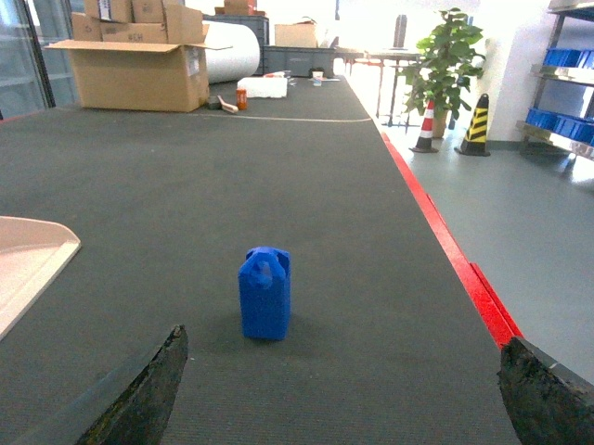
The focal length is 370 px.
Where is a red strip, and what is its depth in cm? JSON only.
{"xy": [502, 326], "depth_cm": 41.1}
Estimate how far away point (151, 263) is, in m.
0.508
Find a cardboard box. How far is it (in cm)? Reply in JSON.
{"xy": [85, 27], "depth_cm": 136.4}
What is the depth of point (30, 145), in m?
1.009
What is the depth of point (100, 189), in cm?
74.1
